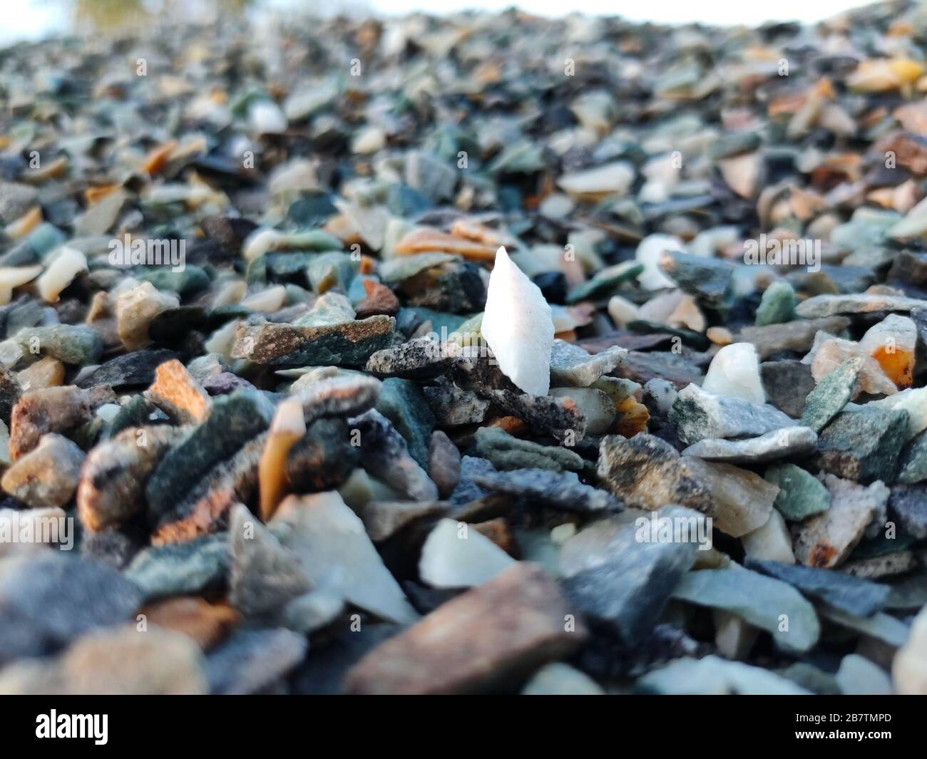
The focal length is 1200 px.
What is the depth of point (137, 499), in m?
0.133
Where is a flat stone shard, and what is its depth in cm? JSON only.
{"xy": [475, 641], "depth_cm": 11.6}
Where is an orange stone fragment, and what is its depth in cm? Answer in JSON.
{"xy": [444, 246], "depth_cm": 21.0}
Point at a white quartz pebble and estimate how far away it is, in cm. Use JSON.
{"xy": [518, 327], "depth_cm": 15.3}
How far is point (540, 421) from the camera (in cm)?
15.5
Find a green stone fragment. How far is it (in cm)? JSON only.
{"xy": [207, 447], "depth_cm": 13.4}
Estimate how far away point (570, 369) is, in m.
0.159
